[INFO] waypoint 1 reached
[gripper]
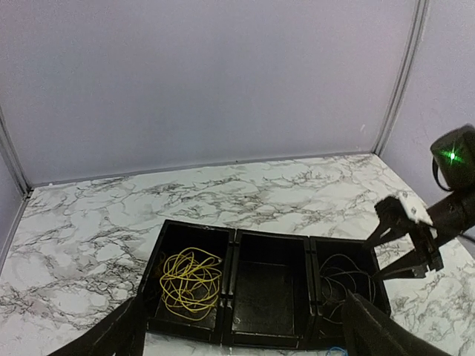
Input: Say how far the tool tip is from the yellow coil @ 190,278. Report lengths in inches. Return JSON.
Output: {"result_in": 12.0}
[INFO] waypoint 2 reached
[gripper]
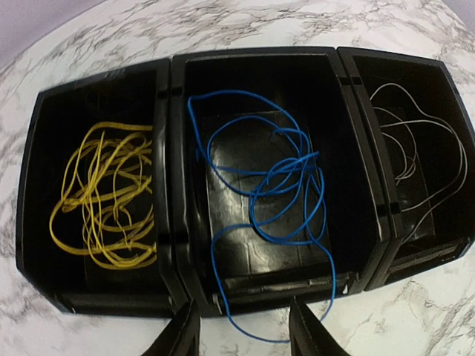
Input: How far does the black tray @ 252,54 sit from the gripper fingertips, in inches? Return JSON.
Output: {"result_in": 6.1}
